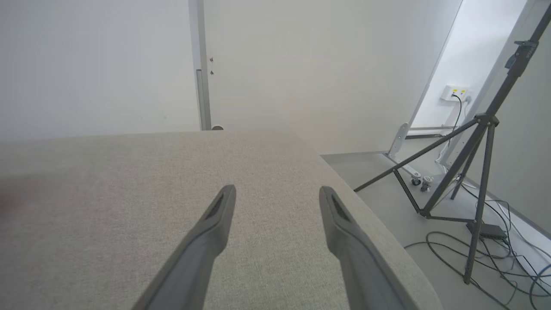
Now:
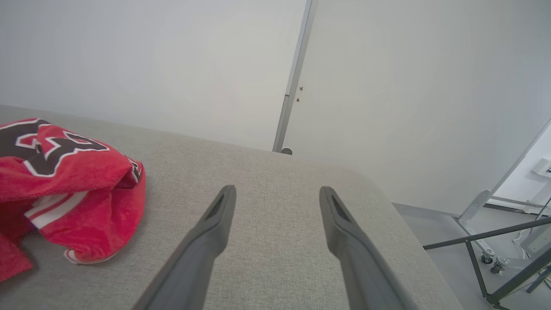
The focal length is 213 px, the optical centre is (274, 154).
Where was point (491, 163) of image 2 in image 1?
[403, 99]
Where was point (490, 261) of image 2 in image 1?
[419, 182]
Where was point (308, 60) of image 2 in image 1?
[211, 27]
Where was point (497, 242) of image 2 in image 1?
[421, 165]
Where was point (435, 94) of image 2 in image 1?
[343, 43]
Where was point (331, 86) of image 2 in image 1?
[243, 52]
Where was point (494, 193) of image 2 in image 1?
[411, 125]
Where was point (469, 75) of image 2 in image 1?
[368, 20]
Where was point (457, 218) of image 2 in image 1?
[387, 154]
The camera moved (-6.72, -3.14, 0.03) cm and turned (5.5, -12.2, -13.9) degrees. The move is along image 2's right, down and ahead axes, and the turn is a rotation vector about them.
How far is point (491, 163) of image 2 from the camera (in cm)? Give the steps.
In image 1: (403, 99)
Lens distortion: too large to triangulate
Depth by eye ≈ 83.4 cm
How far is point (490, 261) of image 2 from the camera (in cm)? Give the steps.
In image 1: (419, 182)
Lens distortion: too large to triangulate
Depth by eye ≈ 84.4 cm
